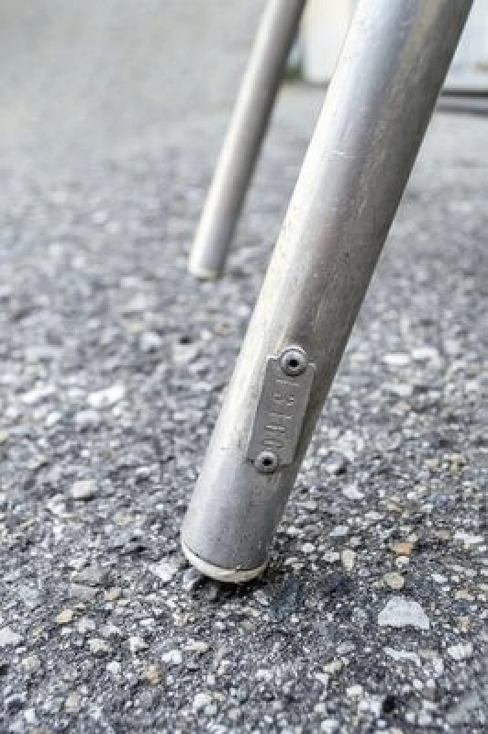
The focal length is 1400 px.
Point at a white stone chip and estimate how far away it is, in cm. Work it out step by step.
Pixel: (403, 614)
Opposite edges: (380, 611), (429, 619)
Span in pixels = √((429 - 380)² + (619 - 611)²) = 50 px
True span ≈ 1.4 cm
Distance = focal length × true span / span in pixels = 1400 × 1.4 / 50 = 39.2 cm
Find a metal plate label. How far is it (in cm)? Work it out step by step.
Pixel: (280, 412)
Opposite edges: (278, 467), (280, 358)
Span in pixels = √((280 - 278)² + (467 - 358)²) = 109 px
True span ≈ 3.0 cm
Distance = focal length × true span / span in pixels = 1400 × 3.0 / 109 = 38.5 cm
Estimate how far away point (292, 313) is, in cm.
38.2
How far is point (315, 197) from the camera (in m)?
0.38
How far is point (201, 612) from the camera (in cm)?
40.6
